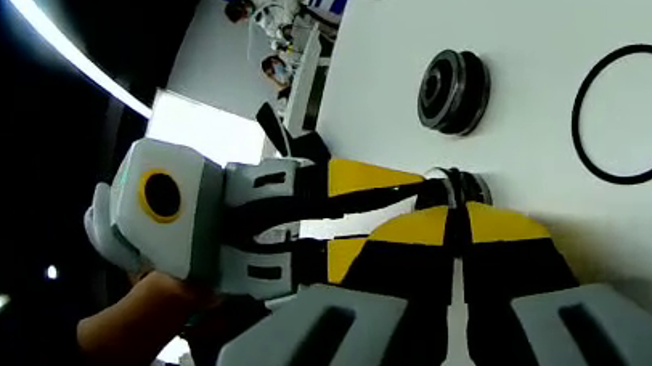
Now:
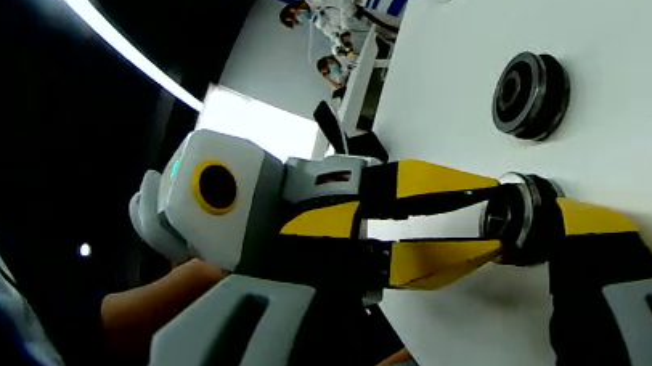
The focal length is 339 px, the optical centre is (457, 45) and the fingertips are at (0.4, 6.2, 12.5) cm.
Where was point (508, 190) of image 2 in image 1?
[433, 185]
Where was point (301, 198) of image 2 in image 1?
[241, 201]
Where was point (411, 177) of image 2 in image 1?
[341, 176]
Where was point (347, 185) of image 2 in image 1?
[283, 186]
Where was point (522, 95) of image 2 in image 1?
[443, 92]
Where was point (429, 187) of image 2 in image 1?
[358, 184]
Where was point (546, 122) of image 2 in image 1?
[468, 117]
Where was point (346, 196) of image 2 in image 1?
[282, 198]
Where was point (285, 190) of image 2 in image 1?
[226, 194]
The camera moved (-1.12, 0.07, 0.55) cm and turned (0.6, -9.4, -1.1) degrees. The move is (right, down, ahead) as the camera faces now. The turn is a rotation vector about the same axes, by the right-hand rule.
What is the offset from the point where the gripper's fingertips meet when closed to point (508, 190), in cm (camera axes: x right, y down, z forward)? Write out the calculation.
In image 1: (433, 185)
Lens distortion: too large to triangulate
Depth ≈ 13.3 cm
Right of the camera ≈ 2.1 cm
Down from the camera ≈ 6.1 cm
From the fingertips = (right, down, depth) - fingertips = (2.1, 6.1, 13.3) - (0.4, 6.2, 12.5) = (1.7, -0.1, 0.8) cm
Between the fingers? maybe
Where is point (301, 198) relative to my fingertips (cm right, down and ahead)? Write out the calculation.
In image 1: (241, 201)
Lens distortion: too large to triangulate
Depth ≈ 15.5 cm
Right of the camera ≈ -8.4 cm
Down from the camera ≈ 8.2 cm
From the fingertips = (right, down, depth) - fingertips = (-8.4, 8.2, 15.5) - (0.4, 6.2, 12.5) = (-8.8, 2.0, 3.0) cm
Between the fingers? no
